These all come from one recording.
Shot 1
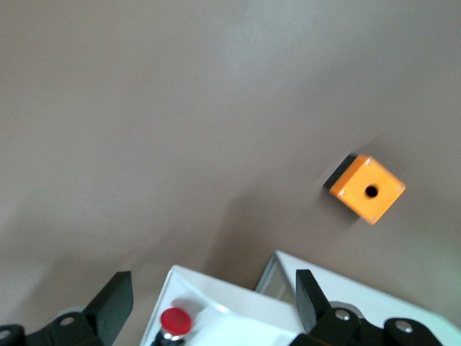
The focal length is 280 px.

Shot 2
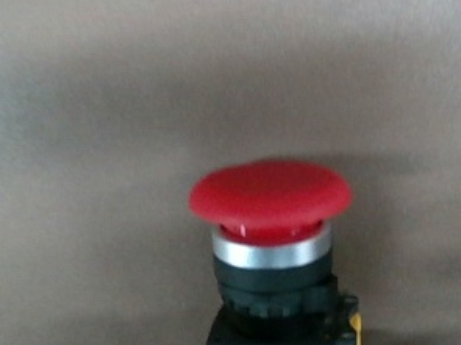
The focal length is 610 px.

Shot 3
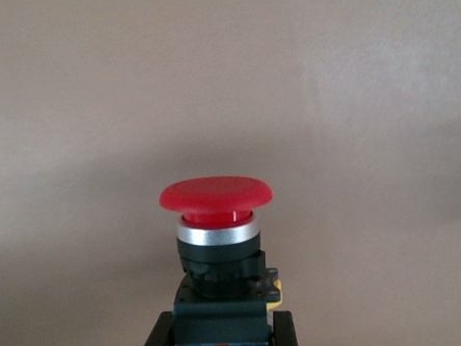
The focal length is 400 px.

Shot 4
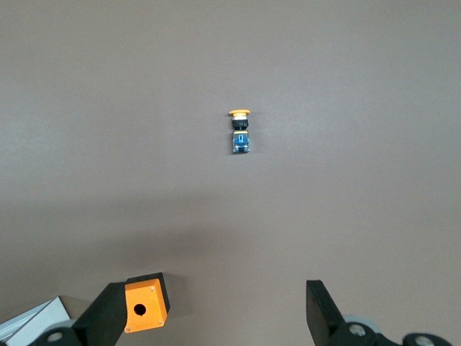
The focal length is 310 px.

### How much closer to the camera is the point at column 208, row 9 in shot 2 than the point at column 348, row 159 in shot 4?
0.428 m

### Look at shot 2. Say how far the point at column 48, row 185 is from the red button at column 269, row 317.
0.074 m

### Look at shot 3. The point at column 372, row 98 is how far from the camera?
0.304 m

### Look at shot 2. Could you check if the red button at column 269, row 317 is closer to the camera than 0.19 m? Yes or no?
yes

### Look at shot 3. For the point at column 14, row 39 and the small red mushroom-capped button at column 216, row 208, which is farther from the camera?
the point at column 14, row 39

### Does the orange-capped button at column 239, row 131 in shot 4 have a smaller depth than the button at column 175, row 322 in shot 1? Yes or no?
no

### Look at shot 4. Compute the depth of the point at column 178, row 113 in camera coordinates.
0.581 m

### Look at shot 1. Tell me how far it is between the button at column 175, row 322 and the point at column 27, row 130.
0.379 m

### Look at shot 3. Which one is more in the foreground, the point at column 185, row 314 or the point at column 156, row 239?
the point at column 185, row 314

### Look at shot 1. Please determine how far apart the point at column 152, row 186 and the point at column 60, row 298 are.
0.273 m

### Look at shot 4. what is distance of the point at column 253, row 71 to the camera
0.574 m

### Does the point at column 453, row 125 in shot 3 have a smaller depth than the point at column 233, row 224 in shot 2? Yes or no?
no

